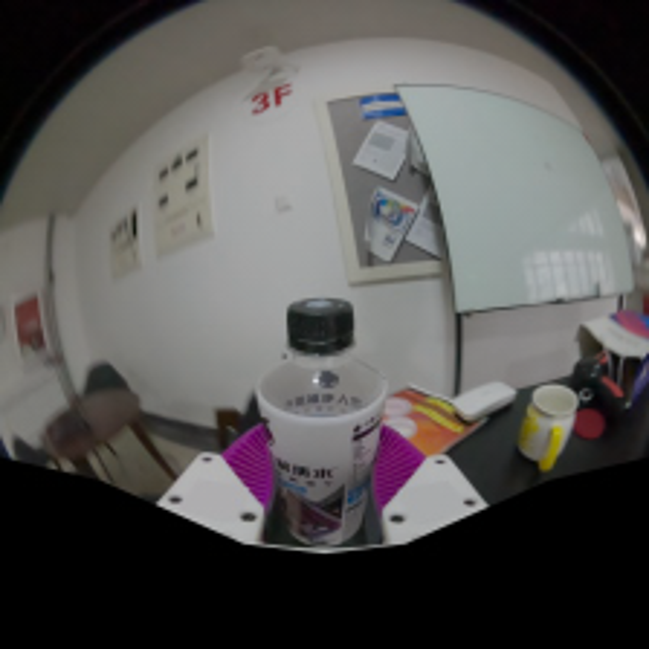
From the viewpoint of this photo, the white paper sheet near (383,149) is 0.955 meters away.
